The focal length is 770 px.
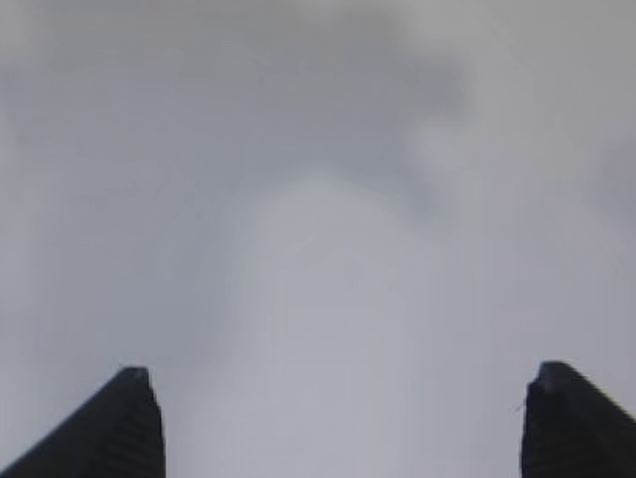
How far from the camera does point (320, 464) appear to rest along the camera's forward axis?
28.7cm

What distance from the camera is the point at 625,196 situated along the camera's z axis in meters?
0.288

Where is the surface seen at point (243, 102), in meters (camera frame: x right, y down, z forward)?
(-0.027, -0.050, 0.282)

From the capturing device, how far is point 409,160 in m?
0.285

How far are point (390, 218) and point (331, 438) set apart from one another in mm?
84

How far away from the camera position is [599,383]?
0.290 metres

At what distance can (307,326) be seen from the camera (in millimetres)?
285

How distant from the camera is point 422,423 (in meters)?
0.288

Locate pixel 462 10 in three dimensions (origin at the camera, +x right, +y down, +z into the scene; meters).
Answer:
(0.054, -0.085, 0.284)

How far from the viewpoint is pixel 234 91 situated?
0.282 metres

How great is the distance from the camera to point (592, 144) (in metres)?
0.287

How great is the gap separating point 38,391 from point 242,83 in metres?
0.132

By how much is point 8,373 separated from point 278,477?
10.4 cm

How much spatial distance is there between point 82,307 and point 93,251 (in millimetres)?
21

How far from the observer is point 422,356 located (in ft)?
0.942

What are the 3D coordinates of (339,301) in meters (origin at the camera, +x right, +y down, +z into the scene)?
(0.008, 0.023, 0.285)

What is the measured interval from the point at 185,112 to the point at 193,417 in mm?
111

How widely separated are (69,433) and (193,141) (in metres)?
0.195
